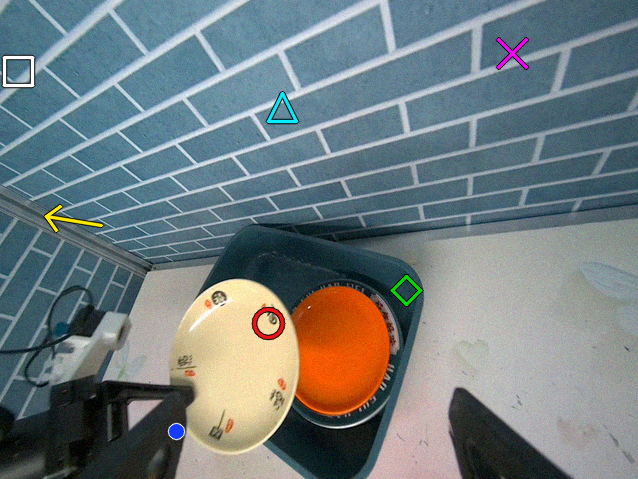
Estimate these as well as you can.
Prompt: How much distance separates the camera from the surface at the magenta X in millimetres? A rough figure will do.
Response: 229 mm

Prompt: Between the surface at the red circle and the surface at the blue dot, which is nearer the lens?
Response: the surface at the blue dot

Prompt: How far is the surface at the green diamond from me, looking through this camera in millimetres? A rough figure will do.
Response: 351 mm

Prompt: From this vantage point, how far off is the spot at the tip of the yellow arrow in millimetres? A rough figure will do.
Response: 536 mm

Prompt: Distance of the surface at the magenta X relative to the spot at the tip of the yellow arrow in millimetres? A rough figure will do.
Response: 789 mm

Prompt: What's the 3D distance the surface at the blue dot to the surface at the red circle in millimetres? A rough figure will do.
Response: 188 mm

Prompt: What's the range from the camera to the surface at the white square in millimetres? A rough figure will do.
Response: 289 mm

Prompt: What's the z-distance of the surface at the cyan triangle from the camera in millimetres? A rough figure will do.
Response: 291 mm

